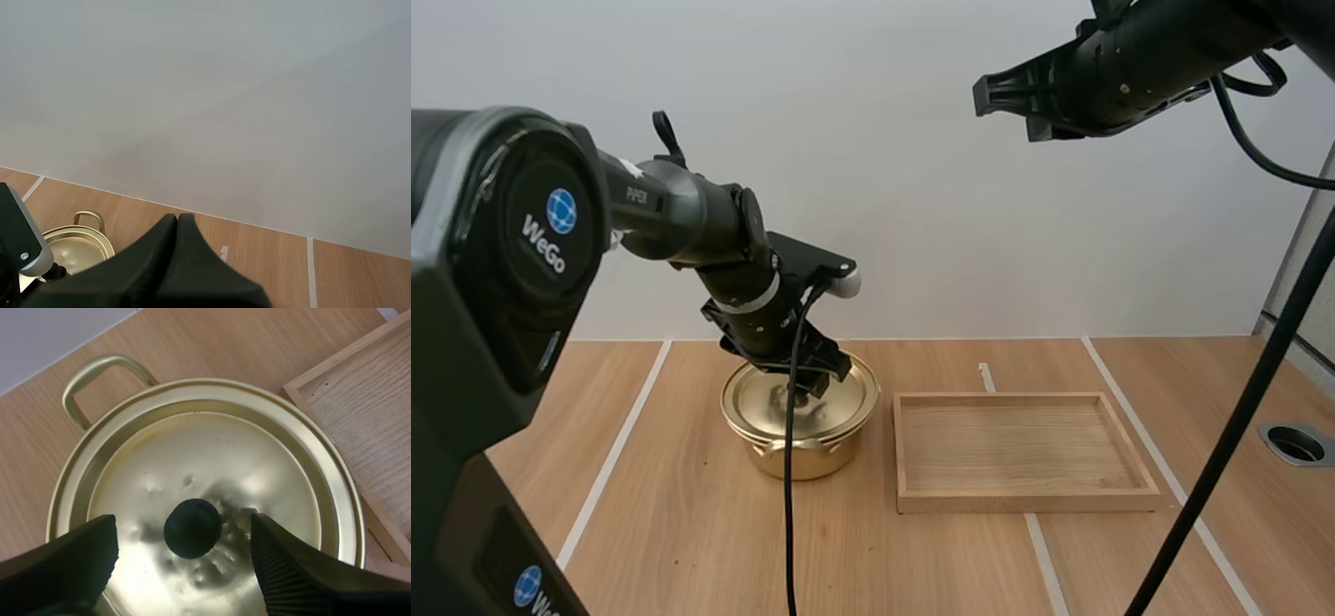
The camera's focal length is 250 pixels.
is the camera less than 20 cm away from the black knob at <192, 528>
yes
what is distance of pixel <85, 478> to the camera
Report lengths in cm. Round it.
It's about 15 cm away.
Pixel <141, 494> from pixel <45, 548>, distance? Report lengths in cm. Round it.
Estimated: 6 cm.
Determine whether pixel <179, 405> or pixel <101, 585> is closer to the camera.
Looks like pixel <101, 585>.
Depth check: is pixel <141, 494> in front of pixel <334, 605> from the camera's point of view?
no
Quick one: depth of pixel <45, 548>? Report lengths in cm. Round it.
Somewhere near 8 cm.
